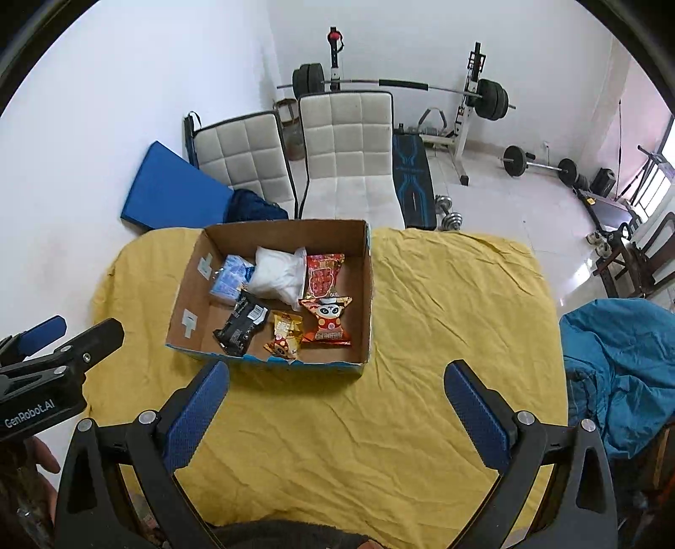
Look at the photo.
- From this vantage point, how far off is pixel (333, 80)? Reply in plain English.
- The camera is 4.4 feet from pixel (333, 80).
- how far away is pixel (477, 158) from the camera in this shot
Reply in plain English.
- Around 6.0 feet.
- Let me know the depth of pixel (241, 73). Reply in plain English.
- Its depth is about 3.4 feet.
- Tell me the distance from the viewpoint to pixel (427, 94). Reply in plain English.
- It's 4.9 feet away.
- camera to pixel (442, 229) distance pls
Reply in plain English.
- Looks like 4.7 feet.
- Estimate the true distance between pixel (477, 158) and pixel (241, 73). Reply in plain English.
- My estimate is 6.4 feet.
